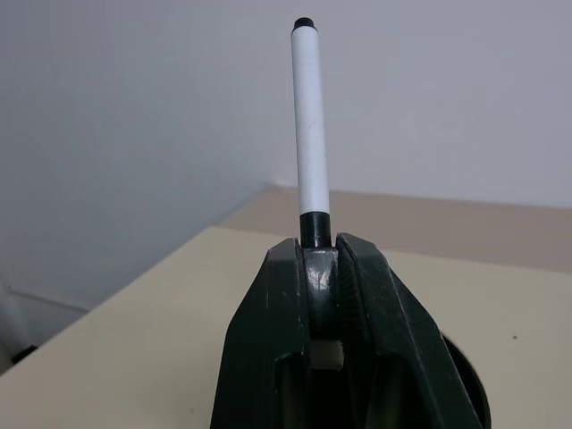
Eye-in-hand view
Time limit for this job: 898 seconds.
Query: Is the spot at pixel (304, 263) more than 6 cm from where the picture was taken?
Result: Yes.
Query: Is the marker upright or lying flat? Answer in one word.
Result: Upright
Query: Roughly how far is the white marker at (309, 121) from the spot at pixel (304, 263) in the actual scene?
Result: Roughly 4.2 cm.
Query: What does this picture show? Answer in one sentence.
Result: A white marker with black ends stands between the dark fingers of your gripper, above a pale cream surface with plain walls behind it.
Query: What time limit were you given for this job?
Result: The time limit is 898 seconds.
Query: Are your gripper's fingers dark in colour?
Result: Yes, they're dark.
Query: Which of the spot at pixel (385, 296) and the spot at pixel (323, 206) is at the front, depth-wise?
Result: The spot at pixel (385, 296).
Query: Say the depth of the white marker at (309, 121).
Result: Roughly 10.1 cm.
